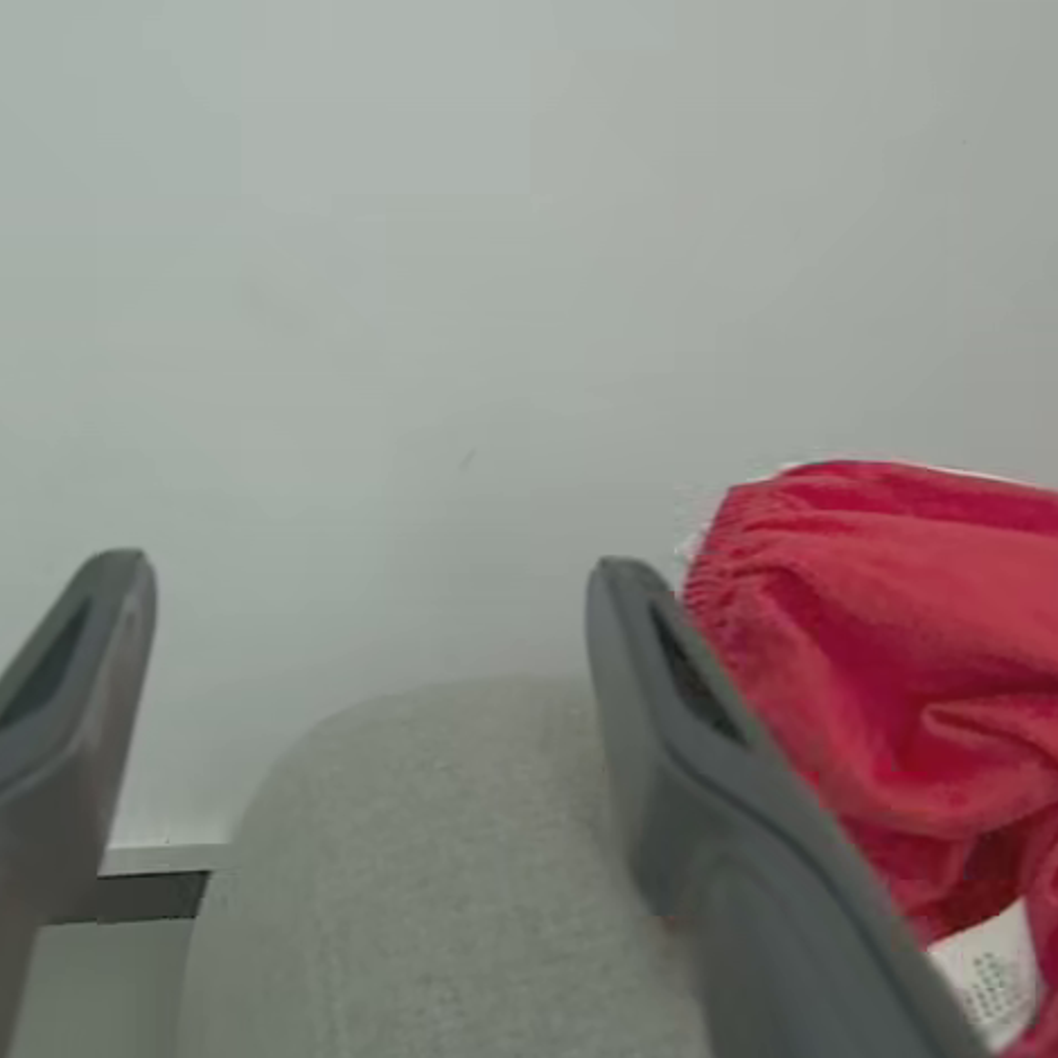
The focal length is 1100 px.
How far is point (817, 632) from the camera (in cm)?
26.2
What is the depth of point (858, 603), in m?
0.26
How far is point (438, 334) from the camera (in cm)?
61.2
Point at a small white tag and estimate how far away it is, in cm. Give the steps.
Pixel: (989, 977)
Edge pixels: (974, 927), (1026, 1030)
Span in the image = sqrt((1026 - 974)^2 + (1030 - 927)^2) = 115 px
True span ≈ 2.5 cm
Distance from the camera = focal length * true span / span in the image = 1100 * 2.5 / 115 = 23.9 cm
